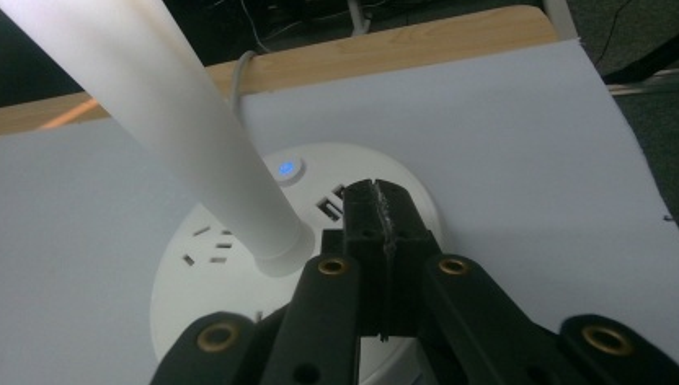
Is the lit button at (286, 168) less than 0.2 m out from the lens? (yes/no)
Yes

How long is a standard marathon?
A standard marathon is about 42.2 kilometres long.

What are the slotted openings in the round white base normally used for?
Plugging in electrical devices

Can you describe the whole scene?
A white device with a round base and a thick column sits on a pale sheet covering a wooden table. The base has socket openings and a blue lit button, and a black gripper extends over it from the bottom of the view. Beyond the table edge are a dark area and some cables.

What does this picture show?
A black gripper reaches over a round white base with sockets, a glowing blue button and a white column rising from it.

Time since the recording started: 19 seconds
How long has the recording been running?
It has been running for 19 seconds.

